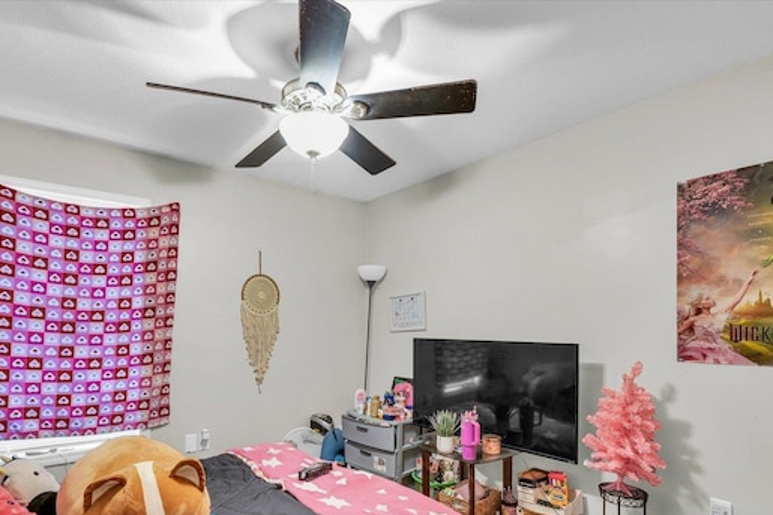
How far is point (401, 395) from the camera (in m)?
3.62
